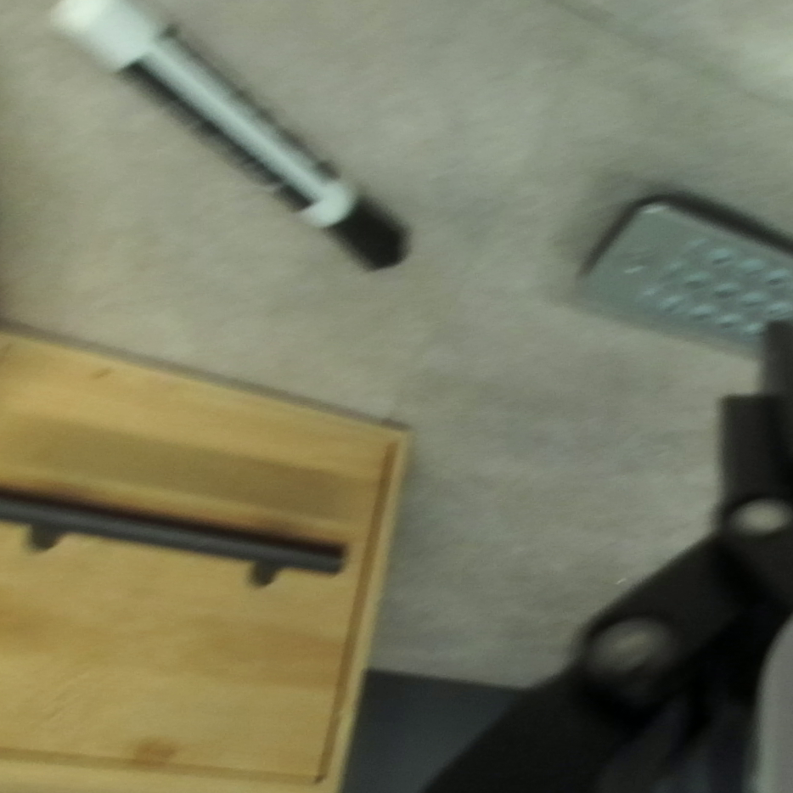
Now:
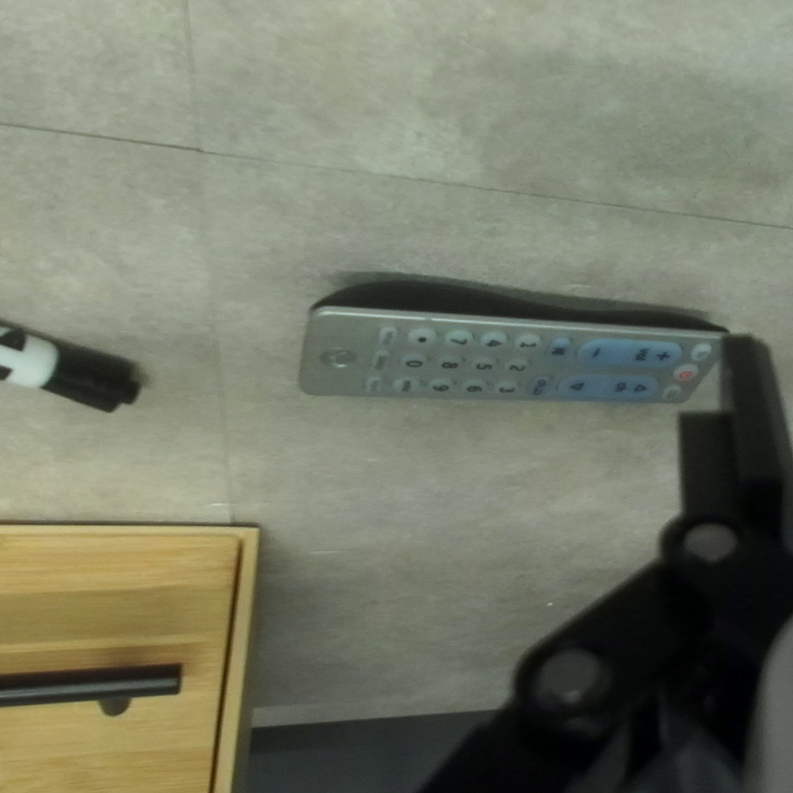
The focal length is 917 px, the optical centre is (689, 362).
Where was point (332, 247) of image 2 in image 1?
[659, 151]
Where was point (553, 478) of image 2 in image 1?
[706, 444]
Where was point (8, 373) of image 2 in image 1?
[309, 204]
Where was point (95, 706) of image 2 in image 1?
[246, 572]
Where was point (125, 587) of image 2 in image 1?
[282, 460]
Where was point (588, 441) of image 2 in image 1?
hidden
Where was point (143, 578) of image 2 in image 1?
[300, 456]
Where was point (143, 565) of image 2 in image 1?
[300, 442]
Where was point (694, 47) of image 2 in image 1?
out of view
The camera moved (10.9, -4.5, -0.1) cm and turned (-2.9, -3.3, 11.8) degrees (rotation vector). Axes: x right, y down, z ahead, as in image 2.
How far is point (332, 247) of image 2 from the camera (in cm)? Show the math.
Same point in image 1: (659, 151)
Lens distortion: small
Corrected for the turn = (659, 151) rotated by (2.9, 3.3, -11.8) degrees = (664, 108)
Parallax in x = 664 - 332 = 332 px
Pixels from centre = 664 - 689 = -25 px
Depth = (focal length × move right - pixels from centre × move ahead) / parallax = (917 × 10.9 - (-25) × (-0.1)) / 332 = (9995.3 - 2.5) / 332 = 9992.8 / 332 = 30.1 cm
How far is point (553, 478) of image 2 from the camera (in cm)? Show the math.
Same point in image 1: (706, 444)
Lens distortion: small
Corrected for the turn = (706, 444) rotated by (2.9, 3.3, -11.8) degrees = (770, 387)
Parallax in x = 770 - 553 = 217 px
Pixels from centre = 770 - 689 = 81 px
Depth = (focal length × move right - pixels from centre × move ahead) / parallax = (917 × 10.9 - 81 × (-0.1)) / 217 = (9995.3 - (-8.1)) / 217 = 10003.4 / 217 = 46.1 cm
